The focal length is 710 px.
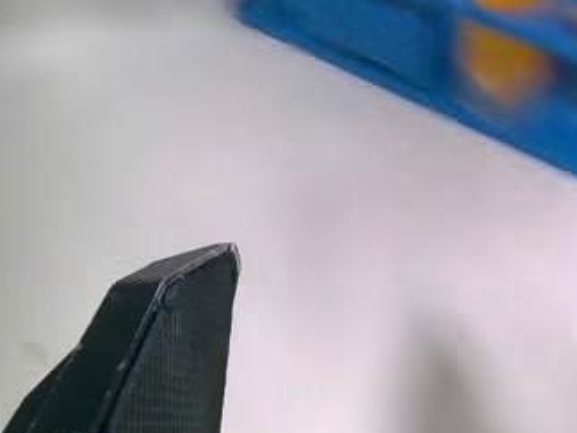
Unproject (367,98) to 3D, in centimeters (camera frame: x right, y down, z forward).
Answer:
(3.0, -4.4, 26.3)

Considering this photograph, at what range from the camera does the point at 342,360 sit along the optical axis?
178mm

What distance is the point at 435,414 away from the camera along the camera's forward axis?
163mm

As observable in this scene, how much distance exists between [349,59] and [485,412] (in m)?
0.147

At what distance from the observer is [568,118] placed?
21.7 cm

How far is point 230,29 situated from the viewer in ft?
1.017

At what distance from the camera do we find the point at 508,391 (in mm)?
164

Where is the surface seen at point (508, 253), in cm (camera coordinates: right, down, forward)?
(6.4, 1.1, 19.8)

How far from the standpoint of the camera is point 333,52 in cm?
26.5

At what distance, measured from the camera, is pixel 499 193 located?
21.8 cm

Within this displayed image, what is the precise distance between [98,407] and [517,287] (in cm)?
14.6

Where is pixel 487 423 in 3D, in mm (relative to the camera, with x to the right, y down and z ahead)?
(47, 49, 159)

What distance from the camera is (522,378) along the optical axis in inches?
6.51

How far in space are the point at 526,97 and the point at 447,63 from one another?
0.029 meters

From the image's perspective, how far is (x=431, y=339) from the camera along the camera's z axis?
179 mm
